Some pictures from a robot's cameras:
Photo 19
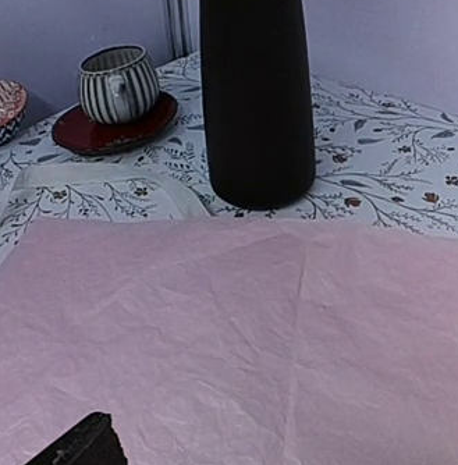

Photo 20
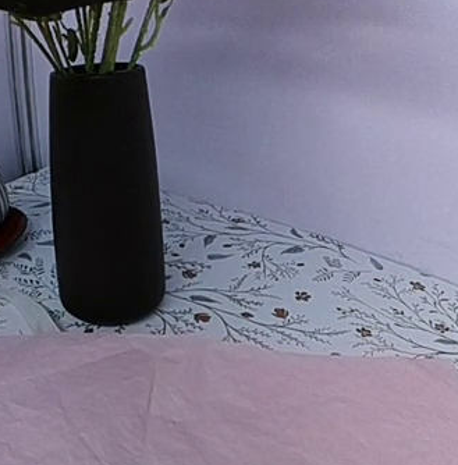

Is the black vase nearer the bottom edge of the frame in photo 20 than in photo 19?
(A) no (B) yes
B

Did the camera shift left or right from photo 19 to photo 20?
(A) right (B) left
A

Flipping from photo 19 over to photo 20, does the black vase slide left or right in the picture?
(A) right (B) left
B

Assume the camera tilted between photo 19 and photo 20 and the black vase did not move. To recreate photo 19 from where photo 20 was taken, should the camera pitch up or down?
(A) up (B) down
B

